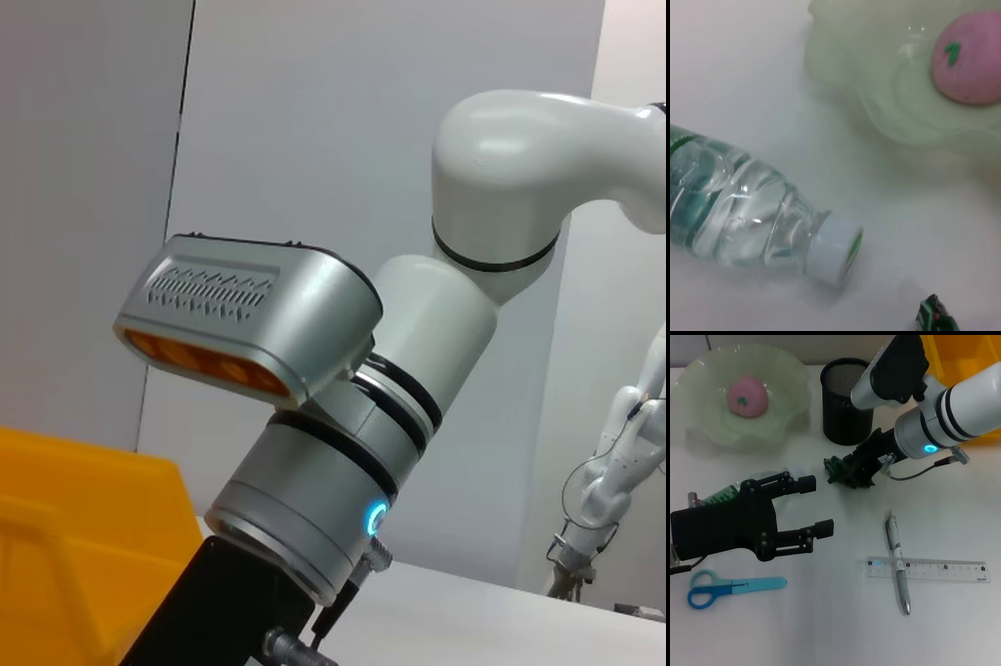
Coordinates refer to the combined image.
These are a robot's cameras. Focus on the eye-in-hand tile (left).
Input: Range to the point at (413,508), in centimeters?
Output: About 82 cm.
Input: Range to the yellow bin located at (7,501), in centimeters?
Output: About 41 cm.
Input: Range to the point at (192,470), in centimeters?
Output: About 87 cm.
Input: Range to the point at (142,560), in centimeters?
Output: About 52 cm.
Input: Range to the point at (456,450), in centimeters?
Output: About 82 cm.
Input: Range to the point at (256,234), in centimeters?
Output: About 86 cm.
